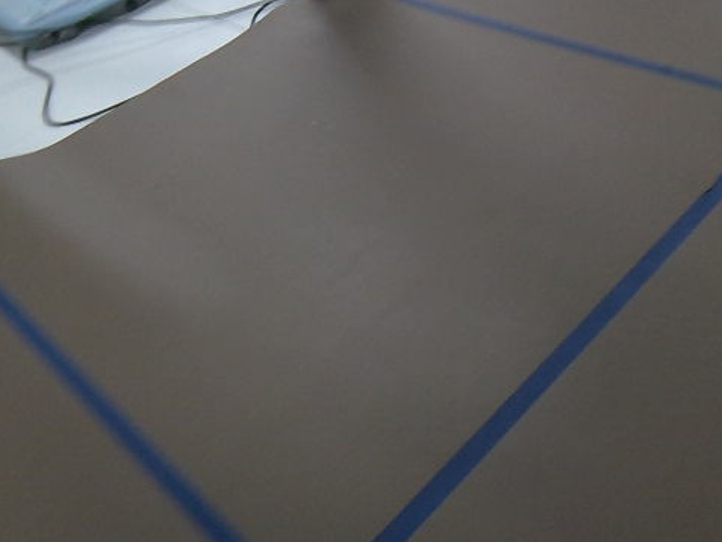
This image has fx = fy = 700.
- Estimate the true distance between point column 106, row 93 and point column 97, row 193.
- 364 mm
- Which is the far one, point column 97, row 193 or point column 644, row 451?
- point column 97, row 193
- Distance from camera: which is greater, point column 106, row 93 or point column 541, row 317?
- point column 106, row 93
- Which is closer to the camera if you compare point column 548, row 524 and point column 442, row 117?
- point column 548, row 524
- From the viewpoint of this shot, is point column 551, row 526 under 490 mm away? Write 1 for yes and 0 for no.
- 1
